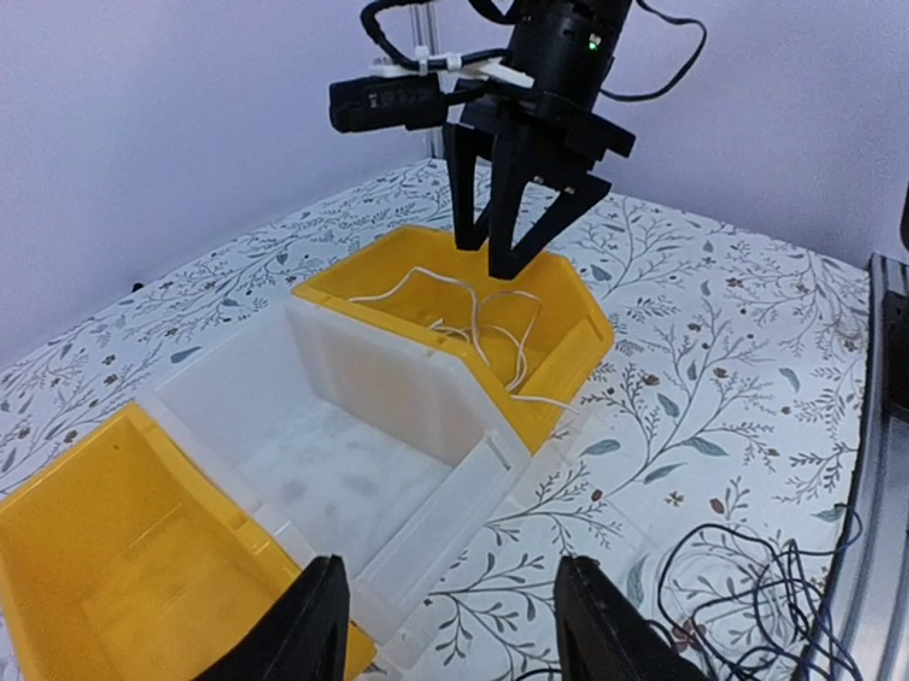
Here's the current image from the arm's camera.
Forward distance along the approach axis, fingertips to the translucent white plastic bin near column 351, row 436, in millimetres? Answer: 181 millimetres
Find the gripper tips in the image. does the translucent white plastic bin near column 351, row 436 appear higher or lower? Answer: higher
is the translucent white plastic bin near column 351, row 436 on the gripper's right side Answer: nope
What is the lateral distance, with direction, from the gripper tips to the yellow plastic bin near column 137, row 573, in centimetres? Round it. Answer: left: 18 centimetres
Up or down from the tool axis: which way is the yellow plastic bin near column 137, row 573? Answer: down
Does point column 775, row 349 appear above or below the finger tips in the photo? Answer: above
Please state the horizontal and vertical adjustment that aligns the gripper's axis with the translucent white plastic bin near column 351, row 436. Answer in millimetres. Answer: left: 64 millimetres, down: 101 millimetres
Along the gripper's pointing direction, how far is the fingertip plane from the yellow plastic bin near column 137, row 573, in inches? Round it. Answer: 3 inches
